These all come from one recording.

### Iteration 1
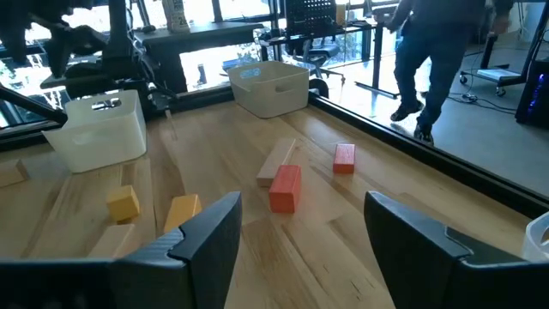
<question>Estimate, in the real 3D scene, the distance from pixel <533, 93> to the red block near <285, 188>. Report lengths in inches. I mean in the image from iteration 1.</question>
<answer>119.2 inches</answer>
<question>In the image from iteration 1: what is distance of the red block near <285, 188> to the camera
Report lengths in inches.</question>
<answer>12.9 inches</answer>

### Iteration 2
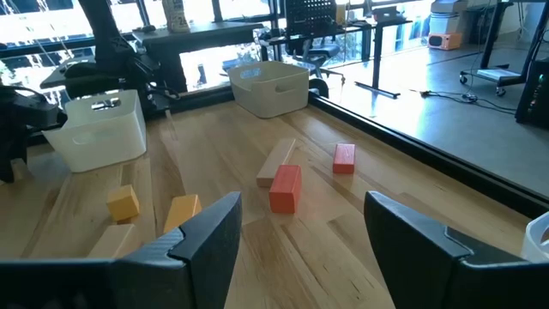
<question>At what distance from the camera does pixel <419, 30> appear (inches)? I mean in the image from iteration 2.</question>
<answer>191.1 inches</answer>

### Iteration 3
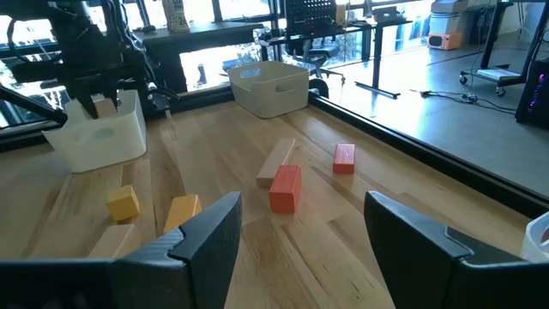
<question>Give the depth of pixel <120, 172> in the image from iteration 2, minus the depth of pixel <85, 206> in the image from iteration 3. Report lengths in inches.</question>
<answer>3.0 inches</answer>
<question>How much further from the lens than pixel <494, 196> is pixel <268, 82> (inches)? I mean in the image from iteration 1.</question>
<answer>9.5 inches</answer>
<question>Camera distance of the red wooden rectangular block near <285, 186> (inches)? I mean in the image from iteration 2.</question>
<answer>13.1 inches</answer>
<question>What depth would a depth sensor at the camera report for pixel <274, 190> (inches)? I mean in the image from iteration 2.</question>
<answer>13.0 inches</answer>
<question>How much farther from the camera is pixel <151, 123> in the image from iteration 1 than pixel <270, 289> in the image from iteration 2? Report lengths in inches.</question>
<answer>15.9 inches</answer>
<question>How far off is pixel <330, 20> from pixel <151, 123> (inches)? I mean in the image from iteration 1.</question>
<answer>98.8 inches</answer>
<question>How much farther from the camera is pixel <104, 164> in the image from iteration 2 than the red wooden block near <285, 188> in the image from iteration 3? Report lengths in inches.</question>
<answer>5.8 inches</answer>
